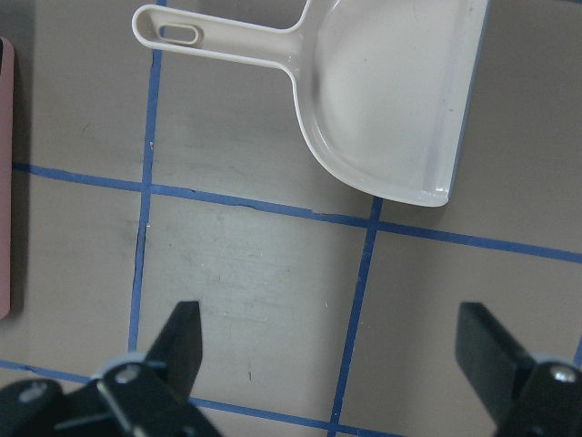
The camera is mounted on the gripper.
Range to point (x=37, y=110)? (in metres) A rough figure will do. In camera coordinates, point (x=37, y=110) has a depth of 0.43 m.
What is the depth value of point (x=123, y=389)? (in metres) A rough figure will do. The z-distance from the camera to point (x=123, y=389) is 0.09 m.
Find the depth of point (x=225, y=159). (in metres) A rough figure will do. The photo places point (x=225, y=159) at a depth of 0.43 m.
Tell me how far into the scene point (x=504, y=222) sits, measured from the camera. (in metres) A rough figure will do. The range from the camera to point (x=504, y=222) is 0.42 m.
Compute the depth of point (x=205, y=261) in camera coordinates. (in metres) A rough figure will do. The depth of point (x=205, y=261) is 0.45 m.
